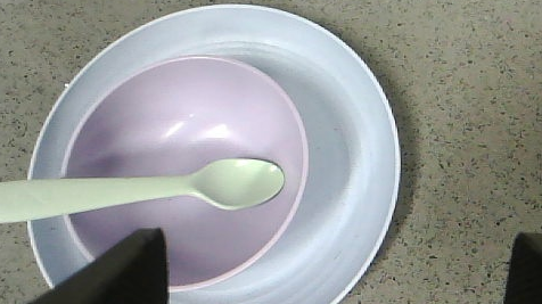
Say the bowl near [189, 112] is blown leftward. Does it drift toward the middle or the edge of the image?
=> The edge
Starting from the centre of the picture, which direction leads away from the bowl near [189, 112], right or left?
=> Right
